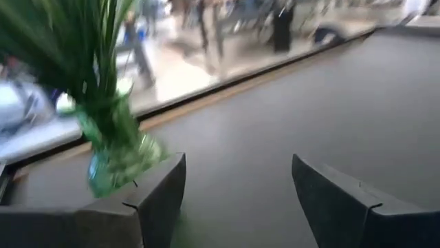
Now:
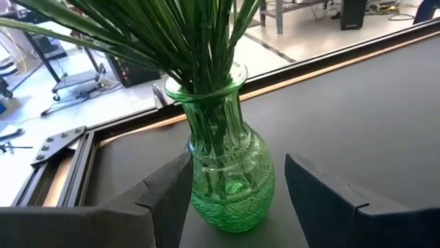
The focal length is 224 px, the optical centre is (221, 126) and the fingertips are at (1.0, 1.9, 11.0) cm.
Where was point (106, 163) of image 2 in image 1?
[20, 193]
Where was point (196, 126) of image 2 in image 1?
[93, 135]
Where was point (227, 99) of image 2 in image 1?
[118, 106]
